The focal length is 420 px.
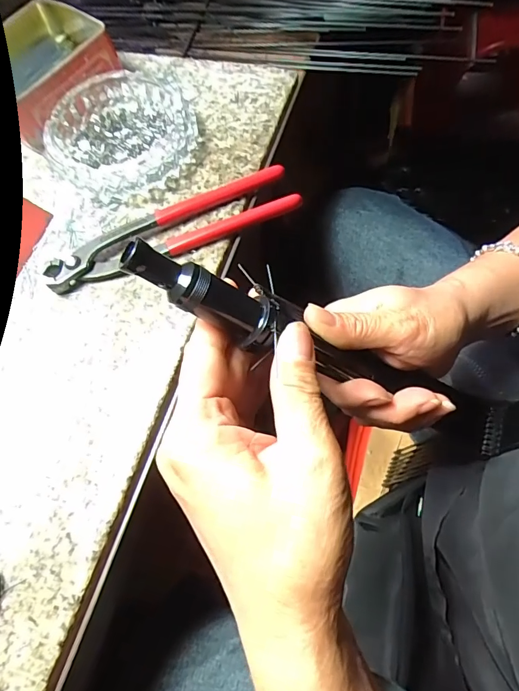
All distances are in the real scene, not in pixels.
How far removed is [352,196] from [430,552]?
1.241 ft

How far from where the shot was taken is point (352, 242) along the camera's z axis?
18.72 inches

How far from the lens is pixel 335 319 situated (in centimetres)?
20.5

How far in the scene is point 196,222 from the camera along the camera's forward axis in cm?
33.4

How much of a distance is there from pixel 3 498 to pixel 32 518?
2.4 centimetres

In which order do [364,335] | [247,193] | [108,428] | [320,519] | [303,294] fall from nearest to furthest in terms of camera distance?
[320,519], [364,335], [108,428], [247,193], [303,294]

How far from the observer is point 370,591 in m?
0.364

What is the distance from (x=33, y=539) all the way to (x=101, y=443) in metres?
0.067

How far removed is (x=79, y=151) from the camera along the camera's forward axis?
0.361 metres

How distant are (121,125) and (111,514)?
322 mm

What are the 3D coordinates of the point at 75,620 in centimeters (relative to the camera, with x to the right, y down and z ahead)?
(-10.3, 15.4, 23.6)

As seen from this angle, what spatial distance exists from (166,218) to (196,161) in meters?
0.073

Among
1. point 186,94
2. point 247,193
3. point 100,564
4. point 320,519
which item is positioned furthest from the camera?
point 186,94

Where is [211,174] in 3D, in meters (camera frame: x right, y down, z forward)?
(-0.040, -0.143, 0.352)

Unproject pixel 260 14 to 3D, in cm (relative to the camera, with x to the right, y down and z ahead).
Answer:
(0.1, -34.4, 43.8)

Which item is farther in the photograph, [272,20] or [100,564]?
[272,20]

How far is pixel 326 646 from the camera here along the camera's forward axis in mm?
143

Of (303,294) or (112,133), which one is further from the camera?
(303,294)

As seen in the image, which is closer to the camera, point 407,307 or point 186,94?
point 407,307

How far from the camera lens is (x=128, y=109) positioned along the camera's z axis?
0.379m

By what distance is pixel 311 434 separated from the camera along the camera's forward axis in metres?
0.150

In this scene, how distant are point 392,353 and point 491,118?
138.4 centimetres

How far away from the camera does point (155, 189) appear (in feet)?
1.149
